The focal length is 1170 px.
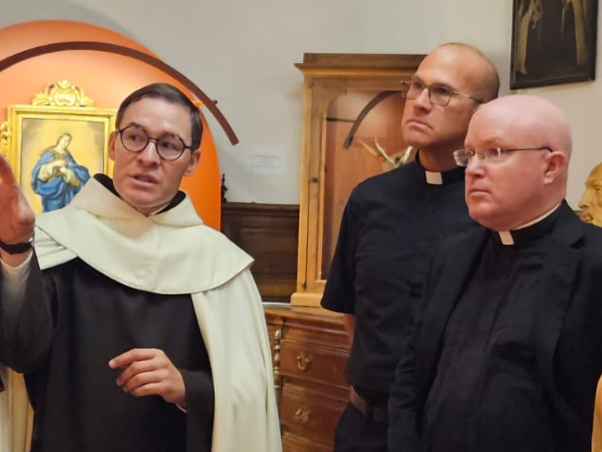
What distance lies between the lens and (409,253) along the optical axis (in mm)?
3193

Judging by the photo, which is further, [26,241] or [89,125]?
[89,125]

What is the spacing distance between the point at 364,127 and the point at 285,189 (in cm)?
89

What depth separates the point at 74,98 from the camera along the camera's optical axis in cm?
568

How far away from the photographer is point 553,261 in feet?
8.17

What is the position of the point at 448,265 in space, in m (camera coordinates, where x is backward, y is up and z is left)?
(-2.72, -0.09, -0.34)

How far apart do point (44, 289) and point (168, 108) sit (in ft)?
1.77

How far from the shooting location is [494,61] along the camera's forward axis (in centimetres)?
592

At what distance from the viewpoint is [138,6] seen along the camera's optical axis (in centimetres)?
664

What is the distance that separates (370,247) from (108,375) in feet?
2.94

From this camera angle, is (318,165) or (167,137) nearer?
(167,137)

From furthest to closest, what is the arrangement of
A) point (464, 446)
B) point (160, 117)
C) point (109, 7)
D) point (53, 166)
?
point (109, 7), point (53, 166), point (160, 117), point (464, 446)

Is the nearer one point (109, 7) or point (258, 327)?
point (258, 327)

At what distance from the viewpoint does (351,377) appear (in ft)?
10.4

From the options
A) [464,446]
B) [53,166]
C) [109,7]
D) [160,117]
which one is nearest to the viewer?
[464,446]

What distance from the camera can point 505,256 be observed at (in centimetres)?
259

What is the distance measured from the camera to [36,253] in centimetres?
264

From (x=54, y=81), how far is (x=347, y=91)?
1444 millimetres

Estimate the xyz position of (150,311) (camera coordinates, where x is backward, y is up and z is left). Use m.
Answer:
(-2.82, -0.21, 0.36)

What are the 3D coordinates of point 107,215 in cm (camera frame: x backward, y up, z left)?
(-287, 2, 48)

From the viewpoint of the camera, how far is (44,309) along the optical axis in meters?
2.57

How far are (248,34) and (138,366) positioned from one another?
4.35 metres

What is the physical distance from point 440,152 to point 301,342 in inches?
74.5
